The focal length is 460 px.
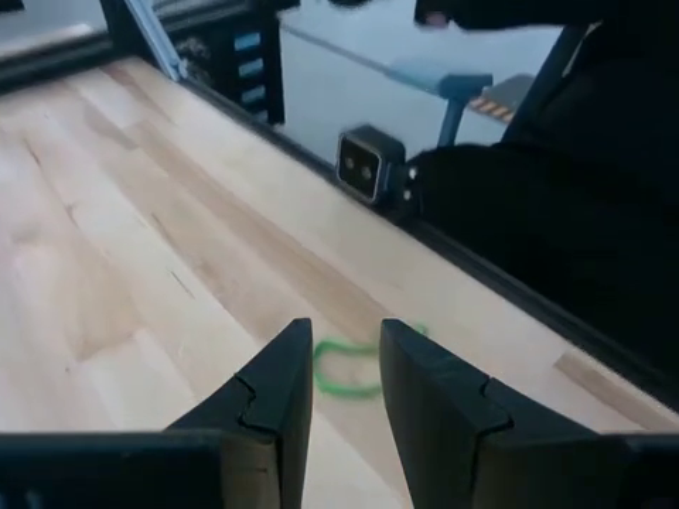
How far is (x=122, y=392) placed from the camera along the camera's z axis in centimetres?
24.6

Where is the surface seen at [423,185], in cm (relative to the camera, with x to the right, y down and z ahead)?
(6.2, -5.1, 34.7)

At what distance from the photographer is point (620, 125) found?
1.741 ft

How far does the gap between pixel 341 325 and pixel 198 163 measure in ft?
0.725

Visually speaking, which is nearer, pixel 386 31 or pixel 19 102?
pixel 19 102

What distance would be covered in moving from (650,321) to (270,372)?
348mm

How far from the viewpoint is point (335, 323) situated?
28.5cm

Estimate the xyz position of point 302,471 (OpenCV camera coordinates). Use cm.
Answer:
(-0.7, 4.0, 8.4)

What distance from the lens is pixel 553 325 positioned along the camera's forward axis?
287mm

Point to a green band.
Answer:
[344,369]

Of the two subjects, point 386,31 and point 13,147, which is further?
point 386,31

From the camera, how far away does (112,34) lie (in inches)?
22.02

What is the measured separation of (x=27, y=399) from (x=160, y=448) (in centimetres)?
27.1

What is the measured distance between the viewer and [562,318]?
11.47 inches

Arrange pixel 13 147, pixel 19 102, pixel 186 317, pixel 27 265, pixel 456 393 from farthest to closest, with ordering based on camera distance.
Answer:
pixel 19 102
pixel 13 147
pixel 27 265
pixel 186 317
pixel 456 393

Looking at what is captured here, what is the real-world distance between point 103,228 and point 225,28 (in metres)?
0.434

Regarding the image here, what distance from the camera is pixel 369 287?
30.7 cm

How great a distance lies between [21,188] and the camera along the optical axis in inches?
14.86
